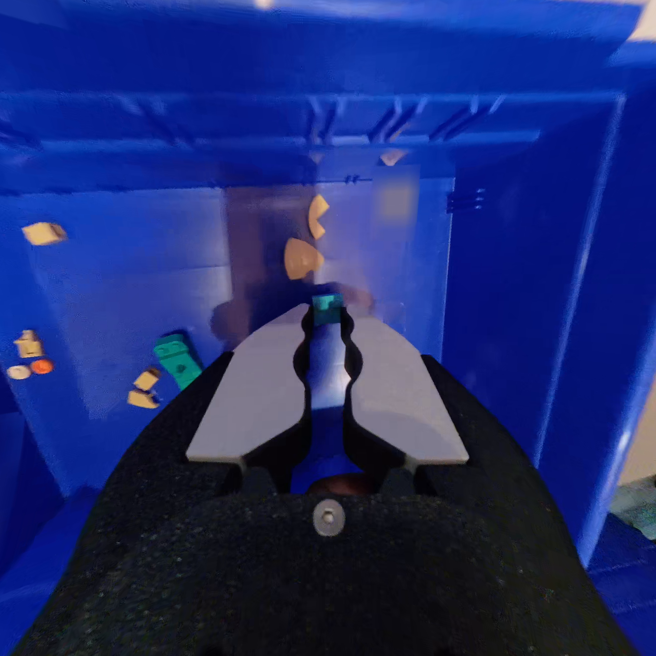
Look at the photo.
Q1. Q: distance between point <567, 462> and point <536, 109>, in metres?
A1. 0.131 m

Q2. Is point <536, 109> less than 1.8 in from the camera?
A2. no

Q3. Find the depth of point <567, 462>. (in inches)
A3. 4.4 in

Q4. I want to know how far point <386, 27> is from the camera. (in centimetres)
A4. 5.2 cm

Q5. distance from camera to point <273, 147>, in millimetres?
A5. 101 mm

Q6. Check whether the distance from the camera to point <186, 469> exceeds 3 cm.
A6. yes

